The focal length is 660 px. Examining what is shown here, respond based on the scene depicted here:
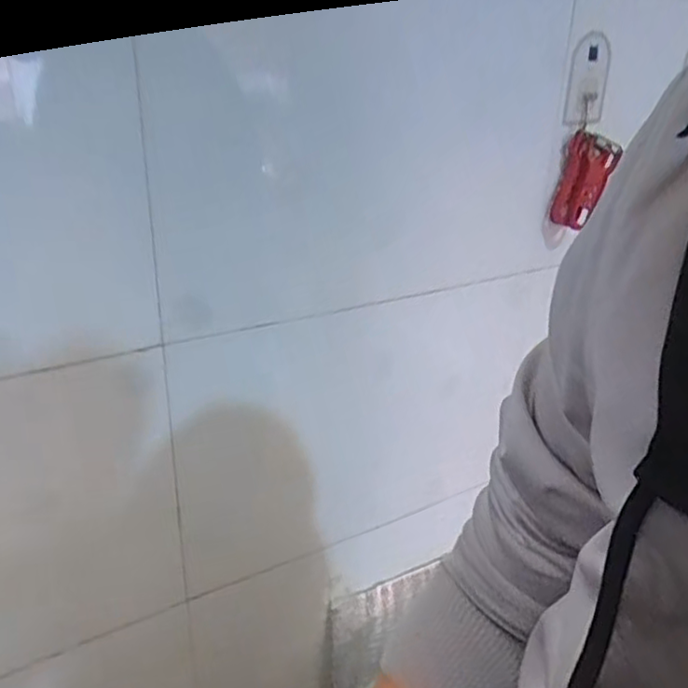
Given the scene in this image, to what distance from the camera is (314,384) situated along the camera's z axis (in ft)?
2.269

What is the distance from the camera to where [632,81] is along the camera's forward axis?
745 millimetres

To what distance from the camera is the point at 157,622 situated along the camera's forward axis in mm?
672

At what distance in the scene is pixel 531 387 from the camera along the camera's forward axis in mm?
336

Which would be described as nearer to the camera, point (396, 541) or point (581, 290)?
point (581, 290)

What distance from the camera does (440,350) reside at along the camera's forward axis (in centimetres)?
75.7

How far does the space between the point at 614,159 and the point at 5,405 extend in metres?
0.673

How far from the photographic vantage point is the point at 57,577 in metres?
0.601

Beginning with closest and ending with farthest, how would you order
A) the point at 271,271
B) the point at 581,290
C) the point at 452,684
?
the point at 581,290 < the point at 452,684 < the point at 271,271

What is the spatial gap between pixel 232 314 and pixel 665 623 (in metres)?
0.441

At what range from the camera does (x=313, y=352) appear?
66.6 cm

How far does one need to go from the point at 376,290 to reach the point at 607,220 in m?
0.424

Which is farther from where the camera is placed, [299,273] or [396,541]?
[396,541]

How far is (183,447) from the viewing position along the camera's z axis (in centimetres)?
63.4

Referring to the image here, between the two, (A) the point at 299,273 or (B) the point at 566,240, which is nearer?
(A) the point at 299,273

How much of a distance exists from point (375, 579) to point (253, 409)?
31.2 cm

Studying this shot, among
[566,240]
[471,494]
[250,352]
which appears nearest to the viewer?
[250,352]

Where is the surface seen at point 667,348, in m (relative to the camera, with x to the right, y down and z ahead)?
(0.101, 0.001, 0.204)

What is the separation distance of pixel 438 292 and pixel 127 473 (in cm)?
36.6

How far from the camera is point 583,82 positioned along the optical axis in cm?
71.1

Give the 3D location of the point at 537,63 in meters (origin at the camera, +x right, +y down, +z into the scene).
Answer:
(0.195, -0.283, 0.661)

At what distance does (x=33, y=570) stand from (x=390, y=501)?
39.9 centimetres

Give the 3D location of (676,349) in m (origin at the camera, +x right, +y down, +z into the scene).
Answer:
(0.103, 0.002, 0.202)
